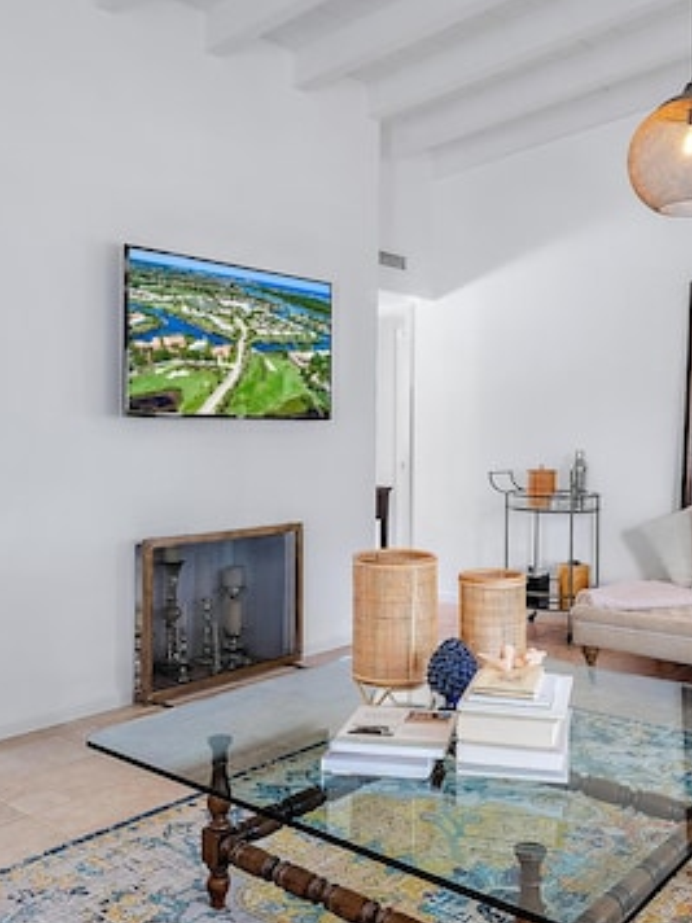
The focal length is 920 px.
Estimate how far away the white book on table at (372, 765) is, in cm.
204.5
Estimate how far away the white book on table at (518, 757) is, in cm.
202.9
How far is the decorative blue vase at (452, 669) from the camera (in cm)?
222.7
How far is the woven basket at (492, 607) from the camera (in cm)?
234.8
